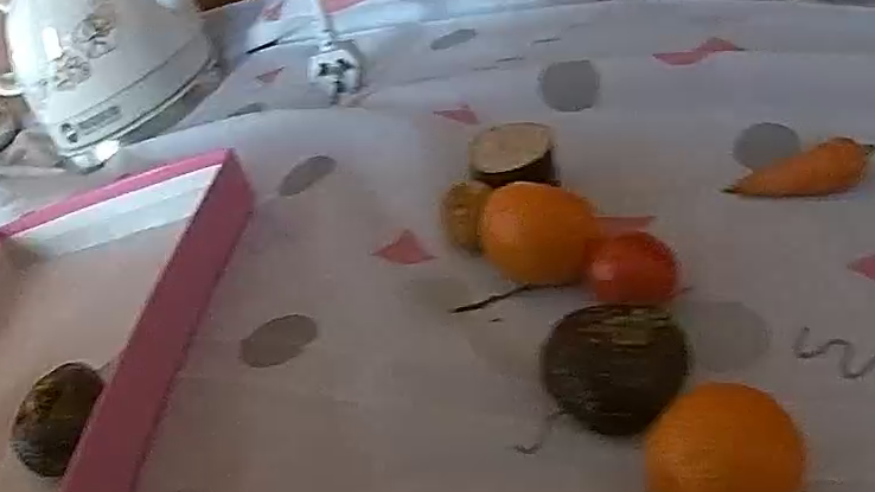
Which way the red tomato at (632, 270) moves to reach the pink-rimmed tray at (32, 298), left or right in the image: left.
If the dark wrinkled fruit at (612, 362) were picked up and set down at the pink-rimmed tray at (32, 298), it would have traveled across the image to the left.
Toward the orange at (725, 447), the red tomato at (632, 270) must move in the image in this vertical direction: down.
